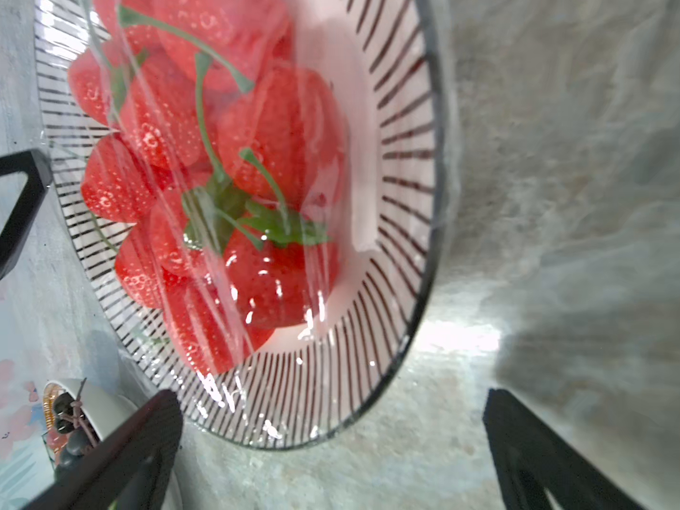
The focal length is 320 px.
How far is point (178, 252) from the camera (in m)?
0.123
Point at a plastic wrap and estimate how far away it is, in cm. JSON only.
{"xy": [239, 161], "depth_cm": 10.1}
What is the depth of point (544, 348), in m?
0.100
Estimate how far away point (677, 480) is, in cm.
8.8
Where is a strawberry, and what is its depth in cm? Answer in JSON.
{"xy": [147, 282], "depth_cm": 13.3}
